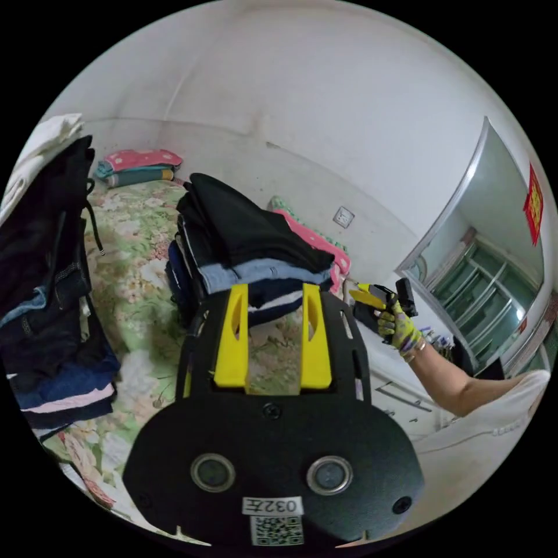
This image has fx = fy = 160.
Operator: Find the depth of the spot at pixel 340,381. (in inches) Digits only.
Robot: 2.4
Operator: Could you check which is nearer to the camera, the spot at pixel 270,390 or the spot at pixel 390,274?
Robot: spot at pixel 270,390
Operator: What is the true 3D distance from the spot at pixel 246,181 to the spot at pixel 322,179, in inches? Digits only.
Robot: 19.1
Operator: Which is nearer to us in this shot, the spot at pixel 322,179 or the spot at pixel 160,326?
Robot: spot at pixel 160,326
